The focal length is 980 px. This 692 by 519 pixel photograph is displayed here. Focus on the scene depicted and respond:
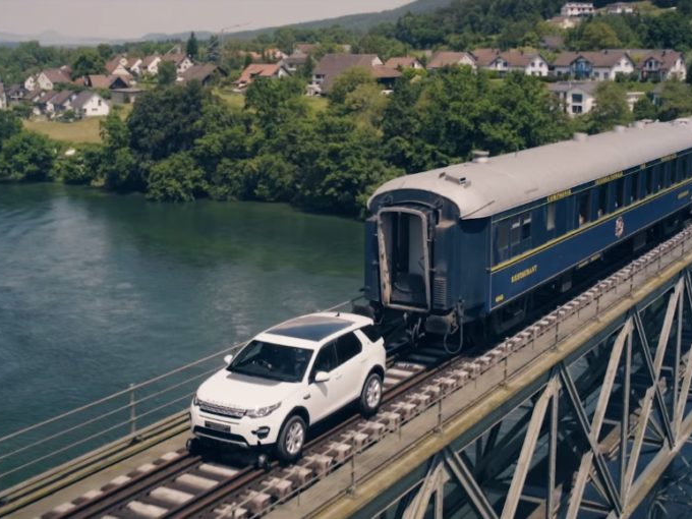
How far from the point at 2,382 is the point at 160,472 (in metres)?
30.3

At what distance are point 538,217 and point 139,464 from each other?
11915 mm

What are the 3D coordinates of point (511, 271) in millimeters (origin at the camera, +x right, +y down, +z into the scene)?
(3790, 269, 22791)

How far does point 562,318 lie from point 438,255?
2.91m

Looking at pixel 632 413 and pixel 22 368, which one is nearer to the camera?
pixel 632 413

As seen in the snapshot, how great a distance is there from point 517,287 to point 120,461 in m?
10.7

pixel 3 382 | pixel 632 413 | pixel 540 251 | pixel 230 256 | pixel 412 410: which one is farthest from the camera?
pixel 230 256

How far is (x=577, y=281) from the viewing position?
29395 millimetres

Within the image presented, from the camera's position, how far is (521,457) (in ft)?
55.8

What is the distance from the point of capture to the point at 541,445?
35.5 m

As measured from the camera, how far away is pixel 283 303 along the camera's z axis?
56.6 metres

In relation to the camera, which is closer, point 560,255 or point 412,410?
point 412,410

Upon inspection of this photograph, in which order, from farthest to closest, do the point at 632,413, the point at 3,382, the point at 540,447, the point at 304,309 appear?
the point at 304,309, the point at 3,382, the point at 540,447, the point at 632,413

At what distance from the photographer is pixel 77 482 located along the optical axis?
1588 cm

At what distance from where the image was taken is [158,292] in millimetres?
58854

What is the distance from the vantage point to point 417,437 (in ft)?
50.4

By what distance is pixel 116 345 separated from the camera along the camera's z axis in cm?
4840

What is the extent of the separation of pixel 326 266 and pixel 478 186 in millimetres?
45666

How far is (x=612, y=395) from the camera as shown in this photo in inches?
1206

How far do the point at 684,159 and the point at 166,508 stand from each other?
26.2 meters

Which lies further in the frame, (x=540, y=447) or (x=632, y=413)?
(x=540, y=447)

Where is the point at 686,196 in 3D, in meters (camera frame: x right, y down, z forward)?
(12.33, -2.27, 36.28)

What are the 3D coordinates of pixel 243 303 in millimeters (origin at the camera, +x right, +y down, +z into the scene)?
(-5931, 2567, 56862)
